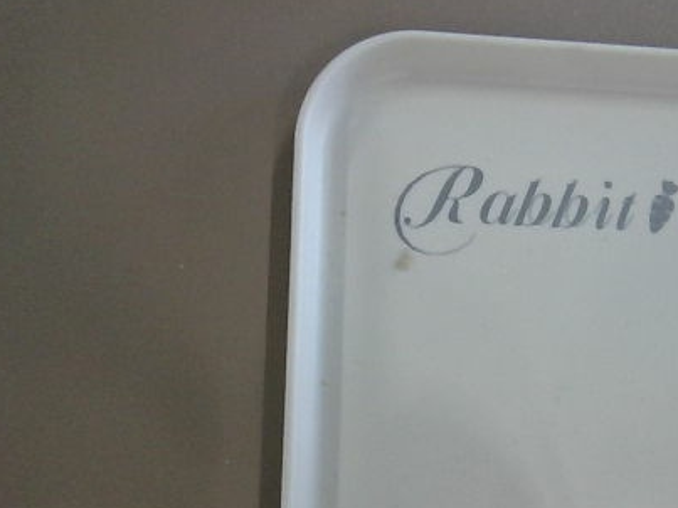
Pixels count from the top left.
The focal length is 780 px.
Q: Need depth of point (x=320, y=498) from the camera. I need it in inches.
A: 8.4 in
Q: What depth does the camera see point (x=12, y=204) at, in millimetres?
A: 230 mm
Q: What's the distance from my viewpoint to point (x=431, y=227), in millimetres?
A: 231 mm
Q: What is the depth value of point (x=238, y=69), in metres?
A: 0.240 m
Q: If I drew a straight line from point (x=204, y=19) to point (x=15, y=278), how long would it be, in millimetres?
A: 93 mm
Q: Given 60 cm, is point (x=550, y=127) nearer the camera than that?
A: yep
